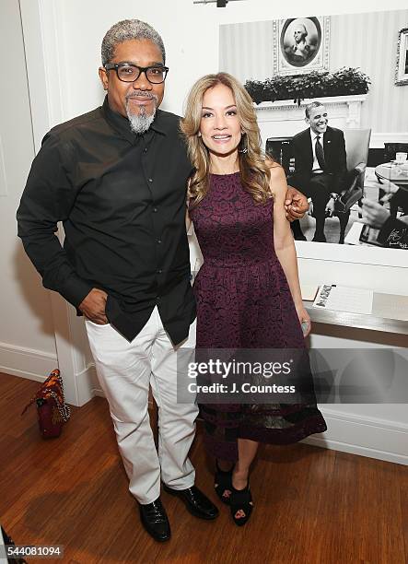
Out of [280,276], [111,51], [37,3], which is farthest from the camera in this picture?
[37,3]

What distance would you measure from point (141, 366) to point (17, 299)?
1.49 metres

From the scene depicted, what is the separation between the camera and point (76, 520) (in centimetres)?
200

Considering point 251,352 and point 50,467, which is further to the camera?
point 50,467

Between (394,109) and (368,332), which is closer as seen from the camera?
(394,109)

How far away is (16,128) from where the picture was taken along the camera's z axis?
2557 millimetres

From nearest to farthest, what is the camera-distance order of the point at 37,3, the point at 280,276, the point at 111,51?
1. the point at 111,51
2. the point at 280,276
3. the point at 37,3

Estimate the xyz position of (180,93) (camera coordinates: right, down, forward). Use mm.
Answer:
(-105, -857, 2123)

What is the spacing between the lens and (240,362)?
1.86m

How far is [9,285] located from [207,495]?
1.76 m

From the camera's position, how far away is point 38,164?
158 centimetres

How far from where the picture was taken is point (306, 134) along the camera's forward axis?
1966 mm

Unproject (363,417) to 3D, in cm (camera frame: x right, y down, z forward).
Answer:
(79, 67, 232)

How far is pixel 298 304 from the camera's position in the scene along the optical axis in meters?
1.88

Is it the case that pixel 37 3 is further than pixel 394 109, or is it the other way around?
pixel 37 3

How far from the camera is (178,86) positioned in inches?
83.4

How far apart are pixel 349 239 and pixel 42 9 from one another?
1.77 m

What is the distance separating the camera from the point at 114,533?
1940 mm

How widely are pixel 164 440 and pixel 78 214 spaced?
1.02 meters

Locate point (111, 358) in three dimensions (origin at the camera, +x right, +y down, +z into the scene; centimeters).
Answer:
(-34, 29, 173)

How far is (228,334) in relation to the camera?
180 cm

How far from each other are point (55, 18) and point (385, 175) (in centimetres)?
168

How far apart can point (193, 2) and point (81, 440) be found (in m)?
2.19
